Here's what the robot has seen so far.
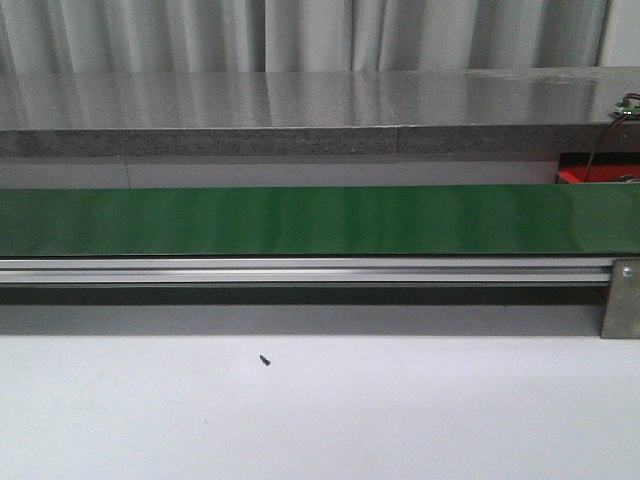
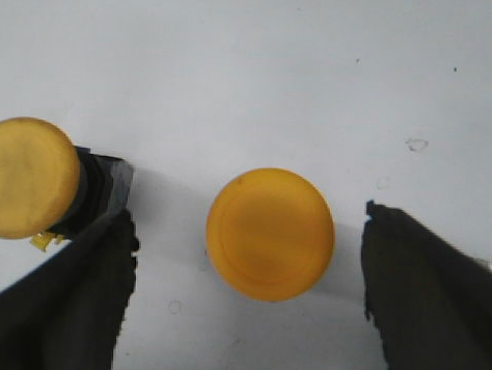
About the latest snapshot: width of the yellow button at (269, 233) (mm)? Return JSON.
{"estimate_mm": 38}
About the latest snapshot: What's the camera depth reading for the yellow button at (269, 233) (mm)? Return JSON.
{"estimate_mm": 150}
